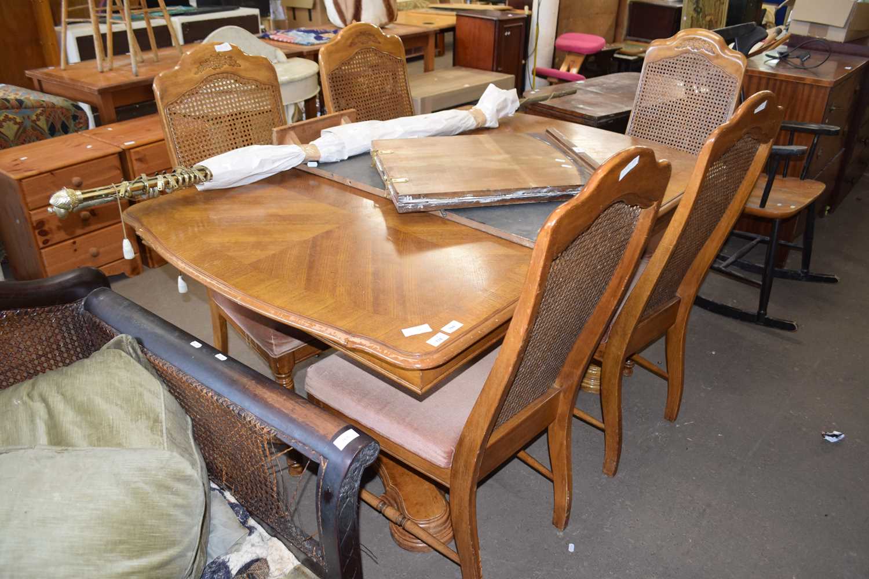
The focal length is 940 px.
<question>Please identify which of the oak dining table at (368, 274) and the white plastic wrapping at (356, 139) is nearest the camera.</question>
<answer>The oak dining table</answer>
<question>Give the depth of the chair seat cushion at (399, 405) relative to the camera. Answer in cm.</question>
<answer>219.1 cm</answer>
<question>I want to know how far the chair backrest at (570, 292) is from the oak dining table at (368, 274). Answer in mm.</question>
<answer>450 mm</answer>
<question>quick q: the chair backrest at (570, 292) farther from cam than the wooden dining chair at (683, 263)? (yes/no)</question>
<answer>No</answer>
